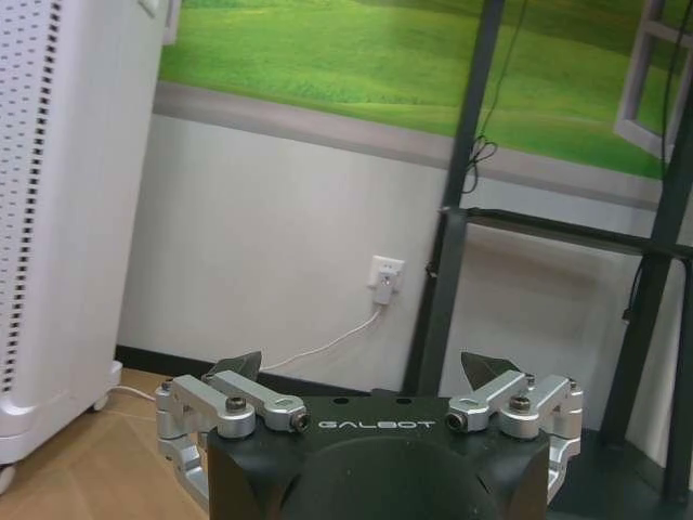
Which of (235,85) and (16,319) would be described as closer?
(16,319)

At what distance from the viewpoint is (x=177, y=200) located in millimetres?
1114

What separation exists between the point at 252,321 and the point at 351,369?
0.301 metres

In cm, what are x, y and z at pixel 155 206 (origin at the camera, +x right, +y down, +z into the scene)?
(-49.4, -15.1, 111.5)

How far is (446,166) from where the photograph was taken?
1114 mm

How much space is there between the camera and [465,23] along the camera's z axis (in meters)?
1.080

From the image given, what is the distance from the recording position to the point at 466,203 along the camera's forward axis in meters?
1.125

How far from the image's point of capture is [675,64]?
109.2 centimetres

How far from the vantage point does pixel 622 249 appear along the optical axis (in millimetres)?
1001

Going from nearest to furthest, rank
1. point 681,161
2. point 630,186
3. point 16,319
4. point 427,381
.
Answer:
point 16,319 → point 427,381 → point 681,161 → point 630,186

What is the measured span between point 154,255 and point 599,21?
1316 millimetres

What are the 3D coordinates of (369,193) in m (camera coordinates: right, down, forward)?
(0.074, -0.185, 1.120)

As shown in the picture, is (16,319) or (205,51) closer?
(16,319)

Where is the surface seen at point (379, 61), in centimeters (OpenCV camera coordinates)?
(9.8, -52.3, 108.7)

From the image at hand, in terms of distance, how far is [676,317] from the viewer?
103.2cm

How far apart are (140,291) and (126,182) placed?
16.94 inches

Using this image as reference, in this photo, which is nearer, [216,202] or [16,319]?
[16,319]

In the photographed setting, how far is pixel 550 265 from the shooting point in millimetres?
1143

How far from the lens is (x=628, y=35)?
1.086m

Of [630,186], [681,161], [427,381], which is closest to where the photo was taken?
[427,381]

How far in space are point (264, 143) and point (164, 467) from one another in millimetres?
775

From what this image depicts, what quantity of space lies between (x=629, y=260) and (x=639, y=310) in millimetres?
182

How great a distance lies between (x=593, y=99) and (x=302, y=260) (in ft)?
2.883
